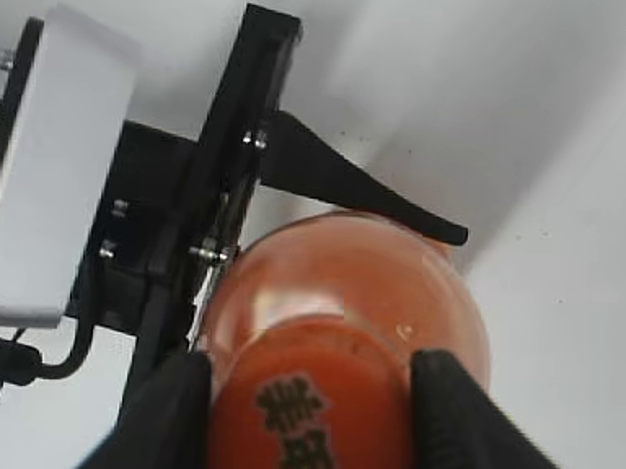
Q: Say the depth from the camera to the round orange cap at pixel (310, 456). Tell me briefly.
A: 0.105 metres or so.
